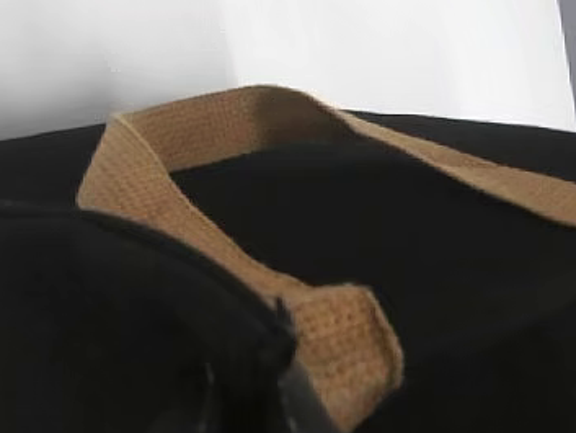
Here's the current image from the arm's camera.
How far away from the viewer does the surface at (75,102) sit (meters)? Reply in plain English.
The distance between the lens and the surface at (75,102) is 0.299 m.
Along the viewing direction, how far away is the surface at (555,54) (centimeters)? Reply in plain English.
Measured from the camera, the surface at (555,54) is 54.9 cm away.
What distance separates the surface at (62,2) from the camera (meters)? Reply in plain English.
The surface at (62,2) appears at a camera distance of 0.296 m.
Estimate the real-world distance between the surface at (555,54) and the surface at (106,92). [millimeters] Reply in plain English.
Taking depth into account, the surface at (555,54) and the surface at (106,92) are 350 mm apart.
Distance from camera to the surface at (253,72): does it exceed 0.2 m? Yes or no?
yes
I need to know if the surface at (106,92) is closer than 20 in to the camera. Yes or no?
yes
